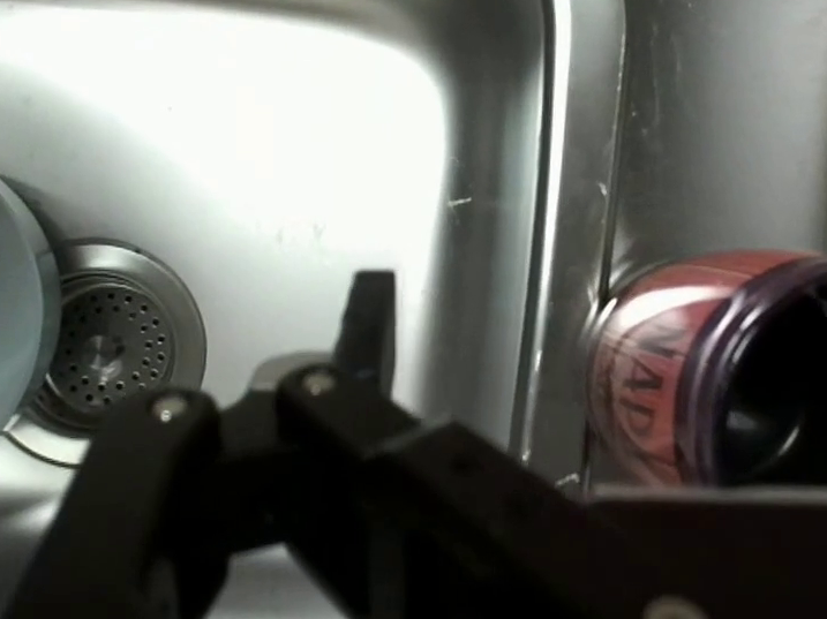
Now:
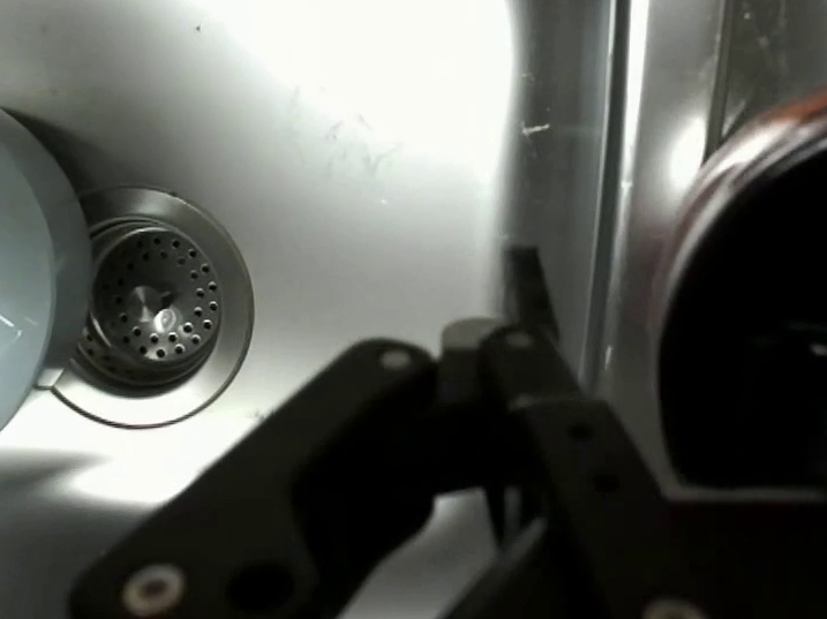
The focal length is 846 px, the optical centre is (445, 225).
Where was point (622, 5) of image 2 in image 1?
[545, 102]
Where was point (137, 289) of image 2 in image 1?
[94, 339]
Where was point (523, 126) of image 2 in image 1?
[449, 199]
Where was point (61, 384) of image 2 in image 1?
[16, 429]
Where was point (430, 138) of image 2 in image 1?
[370, 209]
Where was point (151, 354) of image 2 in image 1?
[97, 401]
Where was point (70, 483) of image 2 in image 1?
[18, 521]
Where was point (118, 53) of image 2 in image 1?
[95, 126]
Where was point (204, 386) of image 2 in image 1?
hidden
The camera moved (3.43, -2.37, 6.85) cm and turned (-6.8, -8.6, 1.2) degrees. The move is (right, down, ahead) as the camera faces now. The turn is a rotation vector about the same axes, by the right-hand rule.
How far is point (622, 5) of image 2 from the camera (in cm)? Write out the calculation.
In image 1: (545, 102)
Lens distortion: small
Corrected for the turn = (545, 102) rotated by (6.8, 8.6, -1.2) degrees = (678, -12)
Disparity in x = 678 - 622 = 56 px
Pixels from centre = 678 - 445 = 233 px
Depth = (focal length * move right - pixels from centre * move ahead) / disparity = (846 * 3.43 - 233 * 6.85) / 56 = (2901.78 - 1596.05) / 56 = 1305.73 / 56 = 23.3 cm
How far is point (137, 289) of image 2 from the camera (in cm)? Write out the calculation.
In image 1: (94, 339)
Lens distortion: small
Corrected for the turn = (94, 339) rotated by (6.8, 8.6, -1.2) degrees = (239, 240)
Disparity in x = 239 - 137 = 102 px
Pixels from centre = 239 - 445 = -206 px
Depth = (focal length * move right - pixels from centre * move ahead) / disparity = (846 * 3.43 - (-206) * 6.85) / 102 = (2901.78 - (-1411.1)) / 102 = 4312.88 / 102 = 42.3 cm
